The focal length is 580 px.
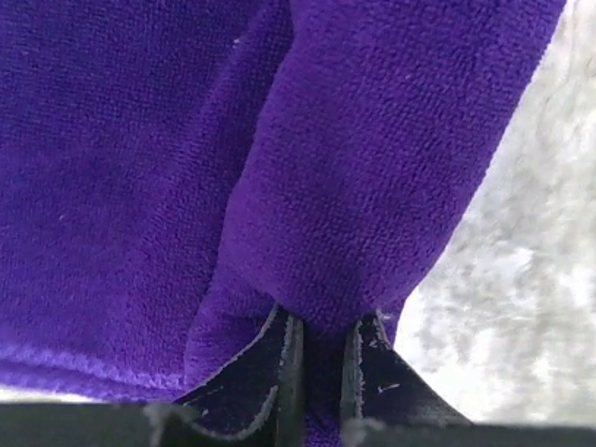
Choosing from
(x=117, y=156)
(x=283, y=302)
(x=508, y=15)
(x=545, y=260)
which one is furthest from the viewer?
(x=545, y=260)

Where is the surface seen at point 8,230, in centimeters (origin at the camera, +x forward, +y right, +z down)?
(15.5, -7.4, 0.2)

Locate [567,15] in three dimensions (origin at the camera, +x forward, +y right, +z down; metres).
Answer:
(0.144, 0.070, -0.054)

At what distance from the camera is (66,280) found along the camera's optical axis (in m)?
0.159

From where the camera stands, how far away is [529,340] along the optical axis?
181mm

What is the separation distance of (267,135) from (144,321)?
2.84 inches

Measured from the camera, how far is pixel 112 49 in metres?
0.139

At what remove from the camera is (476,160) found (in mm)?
115

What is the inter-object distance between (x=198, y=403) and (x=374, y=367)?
30 mm

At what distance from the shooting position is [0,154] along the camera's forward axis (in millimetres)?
148

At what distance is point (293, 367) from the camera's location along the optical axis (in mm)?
97

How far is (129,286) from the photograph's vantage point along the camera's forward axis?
15.8cm

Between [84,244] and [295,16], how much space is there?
0.084m

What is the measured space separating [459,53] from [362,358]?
0.191ft

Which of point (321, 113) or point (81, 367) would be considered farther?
point (81, 367)

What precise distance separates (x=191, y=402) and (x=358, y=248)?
0.048 metres

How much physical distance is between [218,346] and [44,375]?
60mm

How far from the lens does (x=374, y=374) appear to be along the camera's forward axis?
0.091 metres

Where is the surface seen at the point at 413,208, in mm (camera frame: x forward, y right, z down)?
(114, 23, -3)

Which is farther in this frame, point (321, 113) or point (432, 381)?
point (432, 381)

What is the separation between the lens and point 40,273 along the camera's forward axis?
15.8 cm

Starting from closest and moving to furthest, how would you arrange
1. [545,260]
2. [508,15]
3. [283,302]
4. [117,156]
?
1. [508,15]
2. [283,302]
3. [117,156]
4. [545,260]
